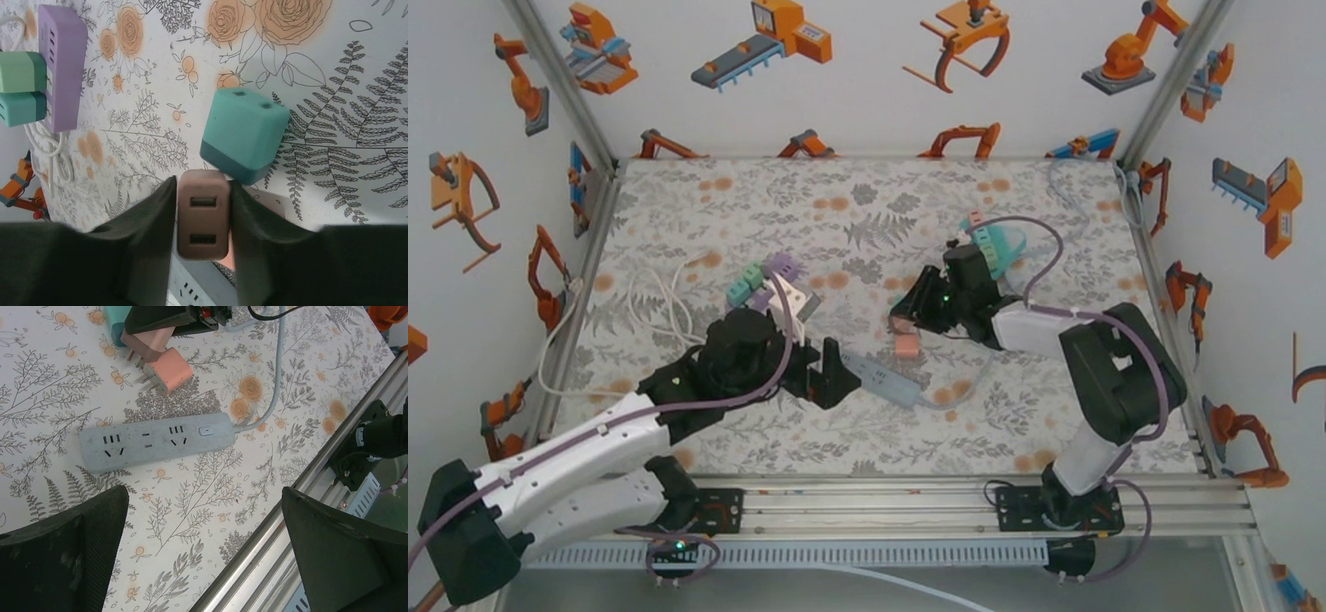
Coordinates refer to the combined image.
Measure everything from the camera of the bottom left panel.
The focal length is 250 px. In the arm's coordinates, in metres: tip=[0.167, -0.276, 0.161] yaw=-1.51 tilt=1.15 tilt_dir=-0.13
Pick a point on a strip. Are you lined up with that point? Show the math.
Strip: at (156, 441)
Spot straight below the gripper: (152, 505)
Gap right in the picture ≈ -0.006 m
Gap up in the picture ≈ 0.066 m
Picture right, in the arm's axes = (cos(yaw), sin(yaw)) = (cos(-1.51), sin(-1.51)) = (0.061, -0.998)
Picture up, in the arm's axes = (-sin(yaw), cos(yaw)) = (0.998, 0.061)
Move = gap right × picture right + gap up × picture up = -0.006 × (0.061, -0.998) + 0.066 × (0.998, 0.061) = (0.066, 0.010) m
Target = tip + move = (0.167, -0.276) + (0.066, 0.010) = (0.233, -0.266) m
Length of the move = √(0.066² + 0.010²) = 0.067 m
Lined up (within 0.02 m)? 0.067 ≥ 0.02, so no
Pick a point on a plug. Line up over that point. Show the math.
Plug: at (167, 371)
Spot straight below the gripper: (152, 505)
Gap right in the picture ≈ 0.001 m
Gap up in the picture ≈ 0.151 m
Picture right, in the arm's axes = (cos(yaw), sin(yaw)) = (cos(-1.51), sin(-1.51)) = (0.061, -0.998)
Picture up, in the arm's axes = (-sin(yaw), cos(yaw)) = (0.998, 0.061)
Move = gap right × picture right + gap up × picture up = 0.001 × (0.061, -0.998) + 0.151 × (0.998, 0.061) = (0.151, 0.008) m
Target = tip + move = (0.167, -0.276) + (0.151, 0.008) = (0.318, -0.268) m
Length of the move = √(0.151² + 0.008²) = 0.151 m
Lined up to begin with (within 0.02 m)? 0.151 ≥ 0.02, so no
